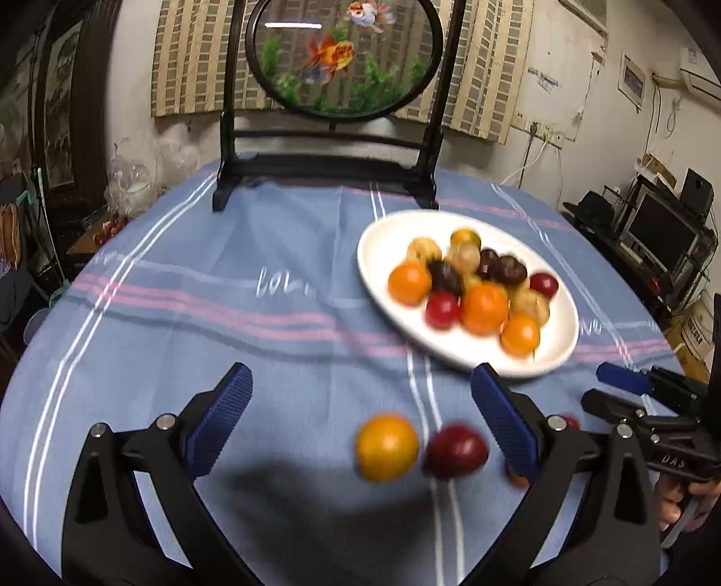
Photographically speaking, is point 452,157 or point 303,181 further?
point 452,157

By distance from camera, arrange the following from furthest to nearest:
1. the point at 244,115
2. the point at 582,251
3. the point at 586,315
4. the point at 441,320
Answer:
the point at 244,115 > the point at 582,251 > the point at 586,315 > the point at 441,320

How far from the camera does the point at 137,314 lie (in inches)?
7.41

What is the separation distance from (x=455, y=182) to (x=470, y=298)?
0.435 metres

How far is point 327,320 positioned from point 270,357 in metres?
0.055

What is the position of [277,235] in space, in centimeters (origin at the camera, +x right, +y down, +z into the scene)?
(-9.7, -5.9, 31.1)

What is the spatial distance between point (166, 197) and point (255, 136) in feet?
0.582

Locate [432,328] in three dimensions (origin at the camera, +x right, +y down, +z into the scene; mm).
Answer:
(62, 37, 232)

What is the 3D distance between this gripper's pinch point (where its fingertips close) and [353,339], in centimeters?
8.7

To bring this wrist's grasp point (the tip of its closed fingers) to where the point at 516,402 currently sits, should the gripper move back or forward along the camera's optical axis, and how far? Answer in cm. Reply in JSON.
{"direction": "back", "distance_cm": 5.4}

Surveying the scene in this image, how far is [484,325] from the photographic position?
219 millimetres

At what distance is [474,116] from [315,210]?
2.652 ft

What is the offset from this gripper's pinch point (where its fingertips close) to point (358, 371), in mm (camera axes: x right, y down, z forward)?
(-2, 27, 63)

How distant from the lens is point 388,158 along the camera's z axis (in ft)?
3.399

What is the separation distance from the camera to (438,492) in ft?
0.439

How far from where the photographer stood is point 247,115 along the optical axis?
0.879m

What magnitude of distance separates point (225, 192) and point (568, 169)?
4.841 ft

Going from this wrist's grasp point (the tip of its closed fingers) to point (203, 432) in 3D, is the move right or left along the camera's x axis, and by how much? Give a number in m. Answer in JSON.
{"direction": "left", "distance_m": 0.047}

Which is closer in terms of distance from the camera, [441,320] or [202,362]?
[202,362]

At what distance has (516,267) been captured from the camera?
0.828 ft

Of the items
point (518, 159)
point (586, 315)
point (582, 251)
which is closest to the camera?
point (586, 315)

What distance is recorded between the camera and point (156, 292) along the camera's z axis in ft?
0.695

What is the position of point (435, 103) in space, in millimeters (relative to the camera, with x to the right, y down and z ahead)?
(125, -306, 379)

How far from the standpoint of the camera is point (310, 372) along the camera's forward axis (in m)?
0.191

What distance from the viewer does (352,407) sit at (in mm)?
176

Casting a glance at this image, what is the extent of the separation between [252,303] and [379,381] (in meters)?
0.128

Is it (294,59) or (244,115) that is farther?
(244,115)
